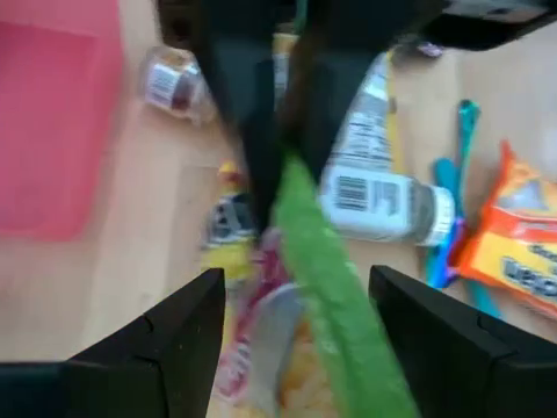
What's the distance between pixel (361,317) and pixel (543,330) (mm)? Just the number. 299
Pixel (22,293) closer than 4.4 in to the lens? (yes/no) no
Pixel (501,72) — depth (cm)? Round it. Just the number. 36
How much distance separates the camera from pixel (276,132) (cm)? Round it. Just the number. 10
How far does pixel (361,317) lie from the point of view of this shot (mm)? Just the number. 80
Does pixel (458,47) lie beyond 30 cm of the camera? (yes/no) no
